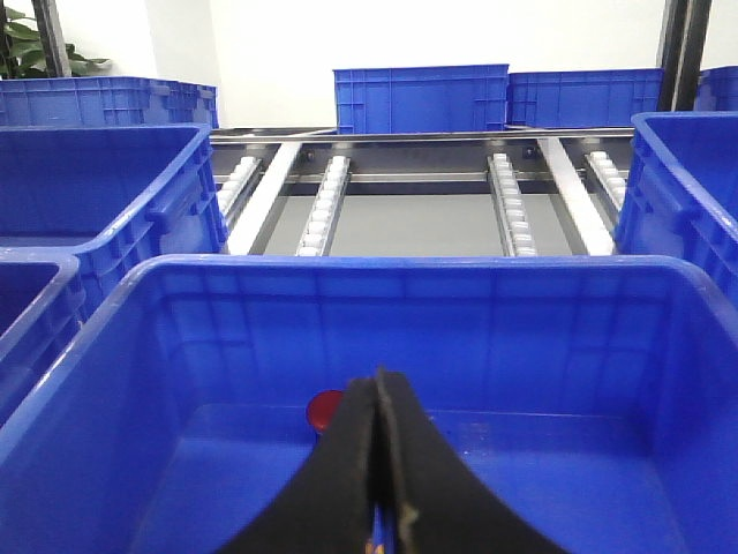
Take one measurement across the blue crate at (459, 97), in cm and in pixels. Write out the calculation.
Real size ~ 37.7 cm
Edge pixels: (336, 101), (504, 97)
Apparent size = sqrt((504 - 336)**2 + (101 - 97)**2) = 168 px
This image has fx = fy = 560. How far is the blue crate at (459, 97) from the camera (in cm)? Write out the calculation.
Distance = focal length * real size / apparent size = 560 * 37.7 / 168 = 125.7 cm
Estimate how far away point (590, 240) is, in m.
0.69
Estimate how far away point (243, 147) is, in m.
1.04
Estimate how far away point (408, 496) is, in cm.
7.3
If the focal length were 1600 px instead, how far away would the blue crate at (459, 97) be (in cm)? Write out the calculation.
Distance = focal length * real size / apparent size = 1600 * 37.7 / 168 = 359.0 cm
